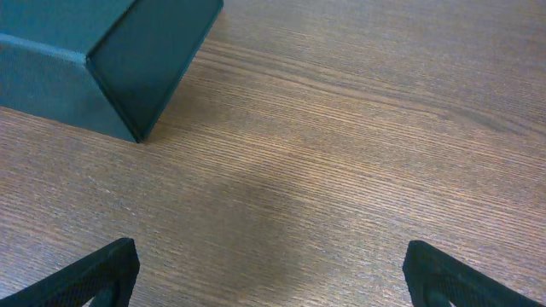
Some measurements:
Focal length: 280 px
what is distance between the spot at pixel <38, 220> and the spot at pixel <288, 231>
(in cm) Just about 16.5 cm.
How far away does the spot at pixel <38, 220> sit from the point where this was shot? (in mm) Somewhere near 181 mm.
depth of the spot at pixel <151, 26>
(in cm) Somewhere near 18.3 cm.
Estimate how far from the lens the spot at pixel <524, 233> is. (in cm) I'd estimate 18.8 cm.
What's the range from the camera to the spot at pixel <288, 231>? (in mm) The depth is 183 mm.
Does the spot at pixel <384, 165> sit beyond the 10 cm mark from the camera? yes
